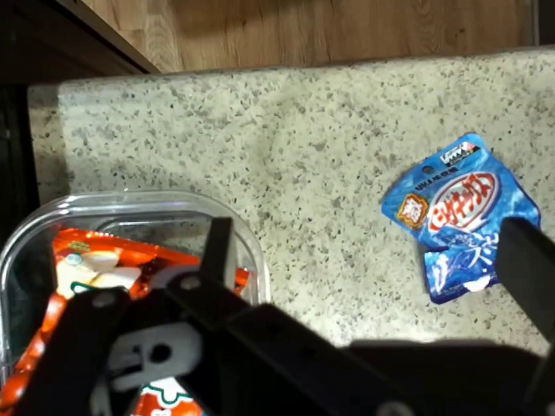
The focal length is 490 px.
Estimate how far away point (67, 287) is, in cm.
23.8
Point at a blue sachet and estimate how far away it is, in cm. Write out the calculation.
Location: (450, 201)
Opposite edges: (420, 246), (518, 185)
Size in pixels = sqrt((518 - 420)^2 + (246 - 185)^2) = 115 px
Actual size: about 7.3 cm
Distance from the camera = focal length * actual size / size in pixels = 490 * 7.3 / 115 = 31.1 cm
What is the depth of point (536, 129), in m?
0.329
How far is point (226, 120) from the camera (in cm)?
30.9
